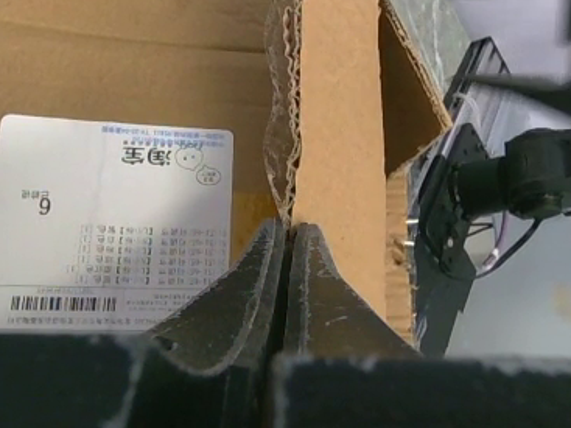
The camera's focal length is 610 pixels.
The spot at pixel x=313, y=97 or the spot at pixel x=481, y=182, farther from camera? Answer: the spot at pixel x=481, y=182
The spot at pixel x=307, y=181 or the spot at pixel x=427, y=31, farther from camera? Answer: the spot at pixel x=427, y=31
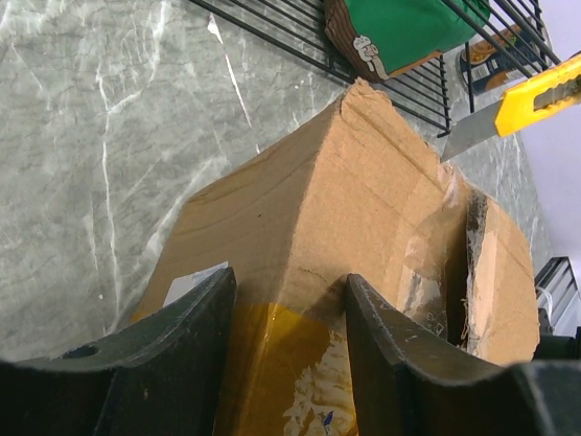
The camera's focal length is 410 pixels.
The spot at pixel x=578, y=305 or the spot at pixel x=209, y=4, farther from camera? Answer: the spot at pixel x=578, y=305
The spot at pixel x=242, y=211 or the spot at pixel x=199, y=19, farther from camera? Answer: the spot at pixel x=199, y=19
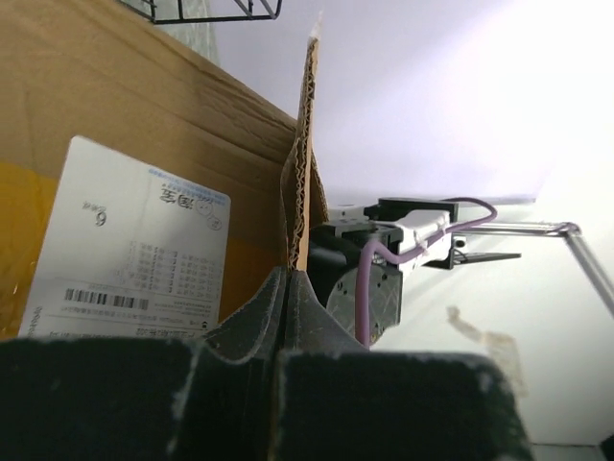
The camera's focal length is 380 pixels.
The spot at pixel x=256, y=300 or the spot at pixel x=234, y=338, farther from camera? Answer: the spot at pixel x=256, y=300
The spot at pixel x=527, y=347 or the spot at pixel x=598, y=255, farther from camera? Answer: the spot at pixel x=527, y=347
